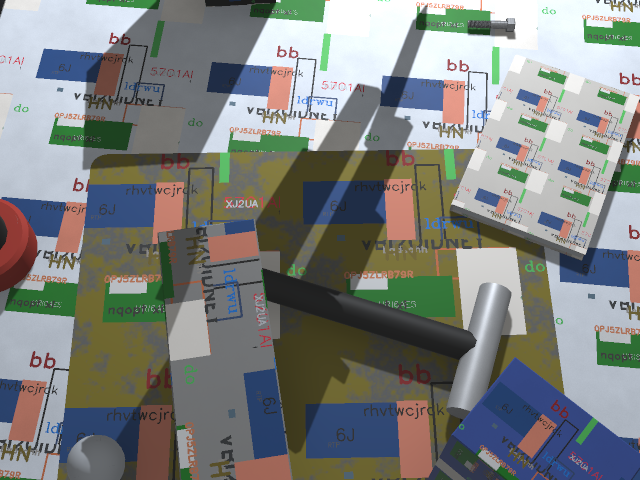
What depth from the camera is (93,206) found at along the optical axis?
2.629 ft

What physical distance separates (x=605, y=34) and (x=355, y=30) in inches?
9.62

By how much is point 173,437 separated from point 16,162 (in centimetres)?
29.7

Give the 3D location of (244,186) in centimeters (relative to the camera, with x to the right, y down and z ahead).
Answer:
(-6.7, -4.8, 81.0)

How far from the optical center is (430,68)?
86.8 centimetres

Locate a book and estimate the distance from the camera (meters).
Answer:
[546,156], 0.810 meters

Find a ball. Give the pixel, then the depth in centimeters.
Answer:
(96,459), 66.2 centimeters

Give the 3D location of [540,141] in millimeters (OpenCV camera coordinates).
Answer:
(199, -89, 817)

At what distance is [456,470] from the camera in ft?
1.90

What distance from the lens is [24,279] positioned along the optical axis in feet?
2.53

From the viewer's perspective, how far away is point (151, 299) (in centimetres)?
76.3

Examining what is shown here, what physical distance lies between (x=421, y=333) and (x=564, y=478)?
22.0 centimetres

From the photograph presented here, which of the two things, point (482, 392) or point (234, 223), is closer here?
point (234, 223)

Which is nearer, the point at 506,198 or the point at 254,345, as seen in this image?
the point at 254,345

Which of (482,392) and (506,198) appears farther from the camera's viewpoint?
(506,198)

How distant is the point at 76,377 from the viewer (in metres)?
0.73

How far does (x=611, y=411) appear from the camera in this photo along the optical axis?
722 millimetres

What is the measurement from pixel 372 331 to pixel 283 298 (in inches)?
3.04

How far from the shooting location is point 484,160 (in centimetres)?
80.8
